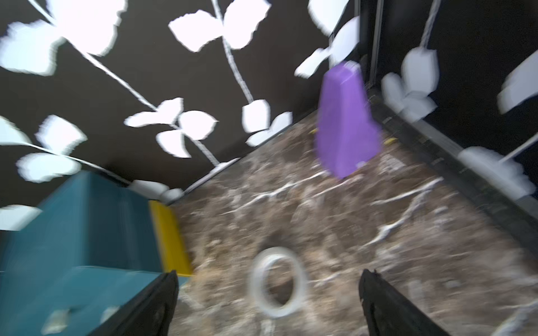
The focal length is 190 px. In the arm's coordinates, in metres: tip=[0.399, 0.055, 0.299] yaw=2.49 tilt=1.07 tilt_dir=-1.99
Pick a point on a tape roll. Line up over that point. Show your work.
Tape roll: pixel (271, 254)
Spot straight below the gripper: (332, 294)
Gap right in the image ≈ -0.093 m
Gap up in the image ≈ 0.057 m
Image right, in the arm's axes = (cos(yaw), sin(yaw)) = (cos(2.49), sin(2.49)) = (-0.795, 0.606)
Image up, in the arm's axes = (-sin(yaw), cos(yaw)) = (-0.606, -0.795)
Move = gap right * image right + gap up * image up = -0.093 * (-0.795, 0.606) + 0.057 * (-0.606, -0.795) = (0.039, -0.102) m
Target = tip + move = (0.399, 0.055) + (0.039, -0.102) = (0.438, -0.047) m
Distance to move = sqrt(0.039^2 + (-0.102)^2) = 0.109 m
Already lined up (within 0.02 m)? 0.109 >= 0.02, so no
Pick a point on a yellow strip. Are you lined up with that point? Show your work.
Yellow strip: pixel (174, 259)
Spot straight below the gripper: (332, 294)
Gap right in the image ≈ -0.320 m
Gap up in the image ≈ 0.060 m
Image right, in the arm's axes = (cos(yaw), sin(yaw)) = (cos(2.49), sin(2.49)) = (-0.795, 0.606)
Image up, in the arm's axes = (-sin(yaw), cos(yaw)) = (-0.606, -0.795)
Move = gap right * image right + gap up * image up = -0.320 * (-0.795, 0.606) + 0.060 * (-0.606, -0.795) = (0.218, -0.242) m
Target = tip + move = (0.399, 0.055) + (0.218, -0.242) = (0.617, -0.187) m
Distance to move = sqrt(0.218^2 + (-0.242)^2) = 0.326 m
Lined up (within 0.02 m)? 0.326 >= 0.02, so no
